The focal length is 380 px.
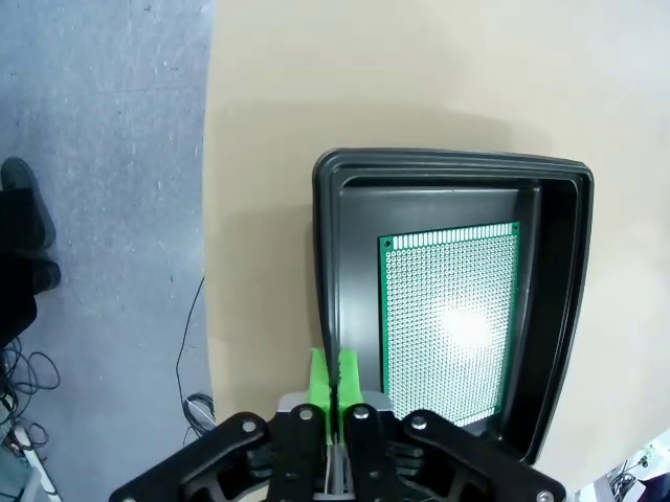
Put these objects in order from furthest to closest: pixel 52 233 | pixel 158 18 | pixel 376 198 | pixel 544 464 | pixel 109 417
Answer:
pixel 109 417 → pixel 52 233 → pixel 158 18 → pixel 544 464 → pixel 376 198

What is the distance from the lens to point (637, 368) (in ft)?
0.901

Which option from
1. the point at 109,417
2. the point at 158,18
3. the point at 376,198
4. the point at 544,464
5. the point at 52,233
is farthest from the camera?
the point at 109,417

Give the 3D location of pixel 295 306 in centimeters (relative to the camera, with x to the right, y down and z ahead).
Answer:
(-1.8, 2.3, 17.2)

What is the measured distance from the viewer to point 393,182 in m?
0.147

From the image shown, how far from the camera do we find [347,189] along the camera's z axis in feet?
0.485

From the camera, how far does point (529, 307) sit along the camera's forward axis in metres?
0.180

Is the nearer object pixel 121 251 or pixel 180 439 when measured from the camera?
pixel 121 251

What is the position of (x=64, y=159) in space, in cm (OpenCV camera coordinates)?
(-75.6, -26.9, 83.5)

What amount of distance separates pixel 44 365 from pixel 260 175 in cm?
130.3

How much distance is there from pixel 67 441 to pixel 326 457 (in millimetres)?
1544

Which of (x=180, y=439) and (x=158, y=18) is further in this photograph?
(x=180, y=439)

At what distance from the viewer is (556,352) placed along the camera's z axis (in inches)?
6.45

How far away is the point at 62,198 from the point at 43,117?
247mm

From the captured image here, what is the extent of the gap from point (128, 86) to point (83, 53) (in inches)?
7.50

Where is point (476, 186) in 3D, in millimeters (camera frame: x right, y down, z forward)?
(64, -31, 160)

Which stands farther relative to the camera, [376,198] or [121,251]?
[121,251]

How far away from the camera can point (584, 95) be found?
0.596 feet

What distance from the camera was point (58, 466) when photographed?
1064 mm

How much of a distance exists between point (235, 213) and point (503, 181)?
121 millimetres

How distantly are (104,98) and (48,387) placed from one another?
3.177ft

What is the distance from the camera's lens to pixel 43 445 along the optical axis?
1025mm

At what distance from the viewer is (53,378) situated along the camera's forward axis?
97.5 centimetres
